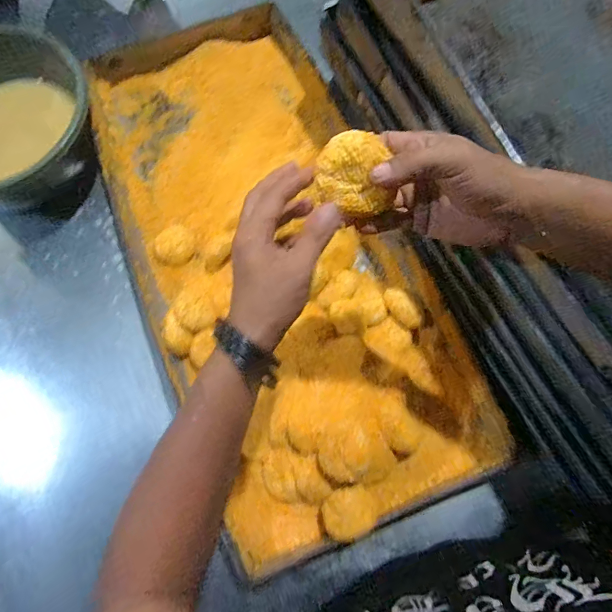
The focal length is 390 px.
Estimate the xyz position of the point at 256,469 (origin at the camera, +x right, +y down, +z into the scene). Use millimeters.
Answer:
(-65, 210, 514)

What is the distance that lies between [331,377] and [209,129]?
0.464 meters

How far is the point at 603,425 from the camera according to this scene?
1.331 ft

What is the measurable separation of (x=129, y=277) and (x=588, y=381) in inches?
23.26

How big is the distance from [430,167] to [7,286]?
2.102 feet

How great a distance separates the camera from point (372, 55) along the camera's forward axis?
0.500 m

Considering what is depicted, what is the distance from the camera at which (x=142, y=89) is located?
0.674 m

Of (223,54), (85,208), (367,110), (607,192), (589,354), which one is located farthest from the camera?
(223,54)

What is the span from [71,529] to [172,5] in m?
0.930

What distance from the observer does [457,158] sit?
0.847ft

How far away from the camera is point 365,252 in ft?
2.049

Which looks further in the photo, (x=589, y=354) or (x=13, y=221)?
(x=13, y=221)

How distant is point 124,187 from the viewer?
0.611m

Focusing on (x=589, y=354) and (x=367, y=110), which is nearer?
(x=589, y=354)

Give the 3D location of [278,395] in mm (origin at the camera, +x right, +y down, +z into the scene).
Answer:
(-36, 113, 502)

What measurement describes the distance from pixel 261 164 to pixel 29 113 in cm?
37.0

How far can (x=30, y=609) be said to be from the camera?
489 millimetres

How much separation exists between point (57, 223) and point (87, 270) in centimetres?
9.8

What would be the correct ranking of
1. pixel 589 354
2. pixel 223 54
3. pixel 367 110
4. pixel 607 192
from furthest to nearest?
pixel 223 54 > pixel 367 110 > pixel 589 354 > pixel 607 192

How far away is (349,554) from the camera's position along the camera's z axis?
523mm

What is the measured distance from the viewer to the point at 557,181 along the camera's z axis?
0.274 meters

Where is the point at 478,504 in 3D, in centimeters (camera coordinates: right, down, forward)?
(22.3, 25.8, 54.5)

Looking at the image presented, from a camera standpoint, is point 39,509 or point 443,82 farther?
point 39,509
